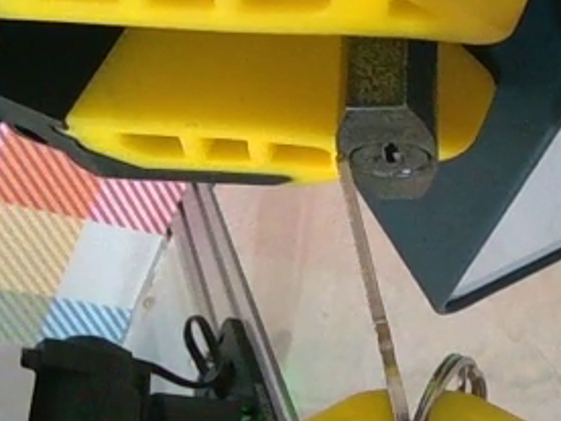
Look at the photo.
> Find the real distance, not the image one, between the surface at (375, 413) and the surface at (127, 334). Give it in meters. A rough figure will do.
0.76 meters
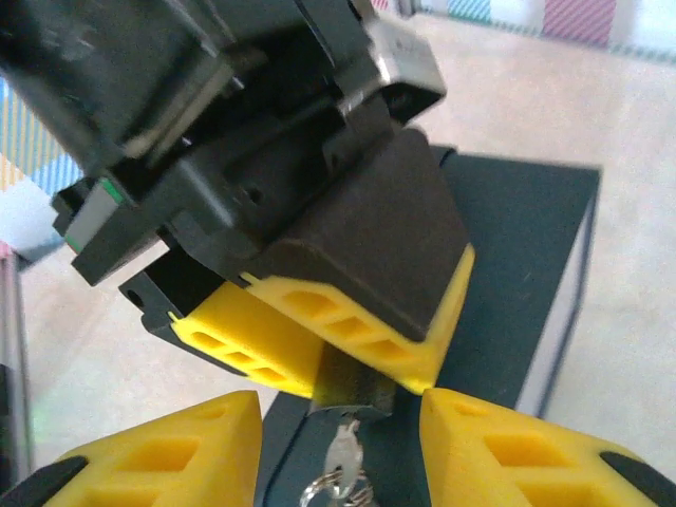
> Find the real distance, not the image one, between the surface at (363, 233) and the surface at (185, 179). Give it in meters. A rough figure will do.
0.03 meters
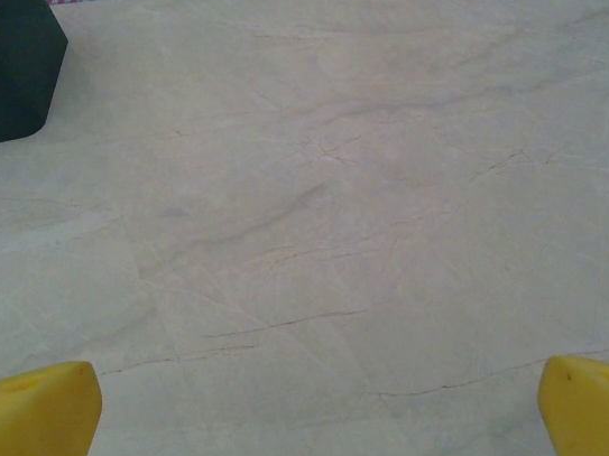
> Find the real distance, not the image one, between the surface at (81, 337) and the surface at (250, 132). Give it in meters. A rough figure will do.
0.13 meters
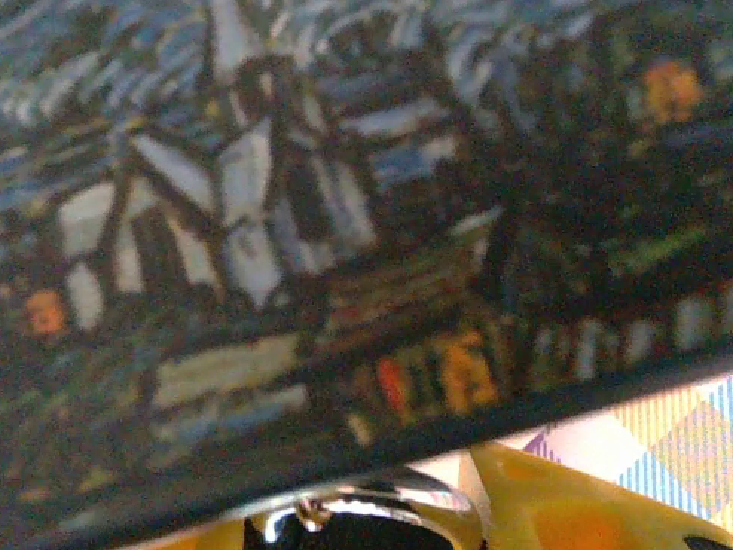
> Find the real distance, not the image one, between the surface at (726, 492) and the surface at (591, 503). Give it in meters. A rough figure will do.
0.69 meters
